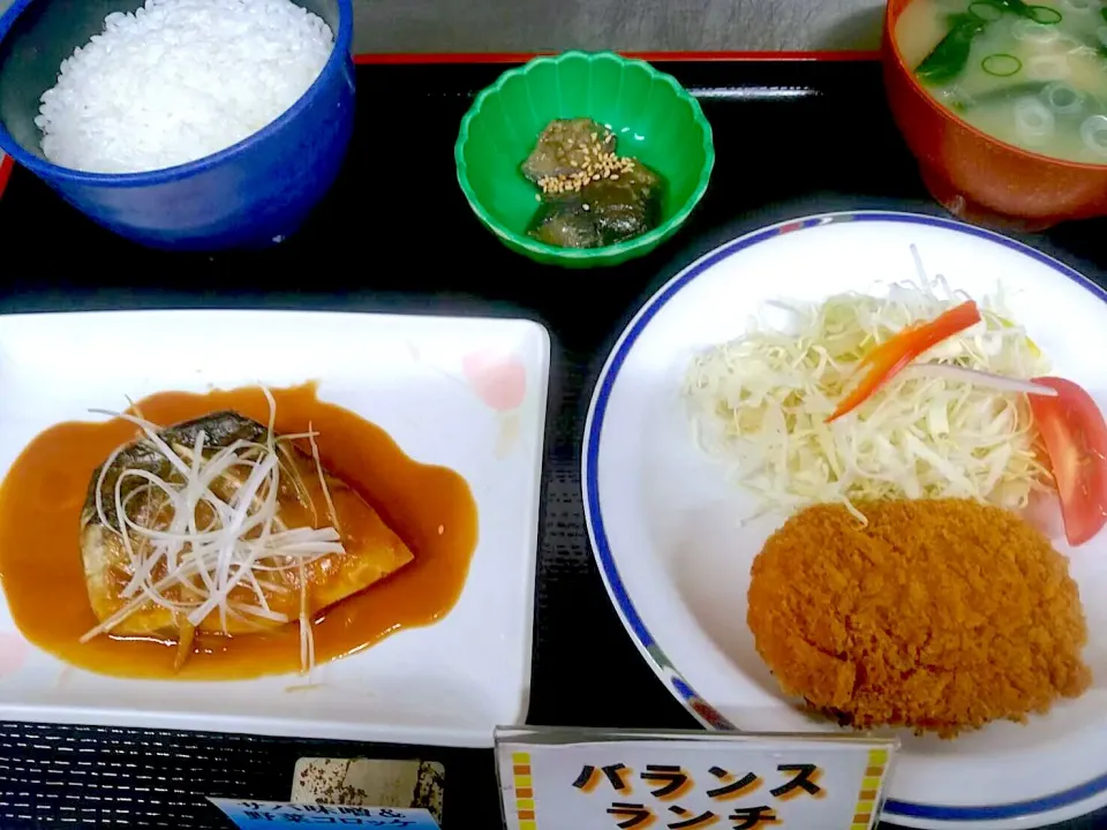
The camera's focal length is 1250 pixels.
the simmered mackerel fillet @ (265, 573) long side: 102 millimeters
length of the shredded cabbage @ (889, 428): 109 millimeters
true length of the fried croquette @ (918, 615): 93 millimeters
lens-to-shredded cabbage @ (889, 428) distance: 395 millimeters
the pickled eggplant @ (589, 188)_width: 51 millimeters
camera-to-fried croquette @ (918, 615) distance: 339 millimeters
